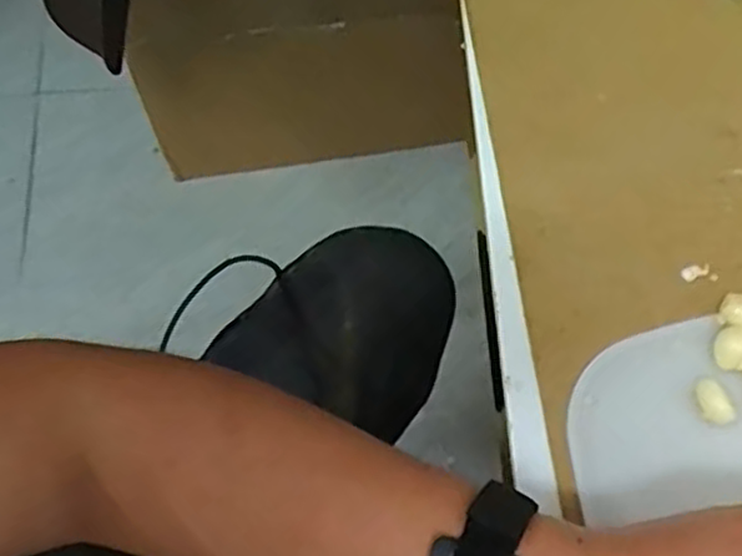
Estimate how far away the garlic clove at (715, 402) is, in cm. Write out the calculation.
Edges: (702, 379), (724, 425)
Real size ≈ 2.6 cm
Apparent size = sqrt((724 - 702)^2 + (425 - 379)^2) = 51 px
Focal length ≈ 780 px
Depth = focal length * real size / apparent size = 780 * 2.6 / 51 = 39.8 cm
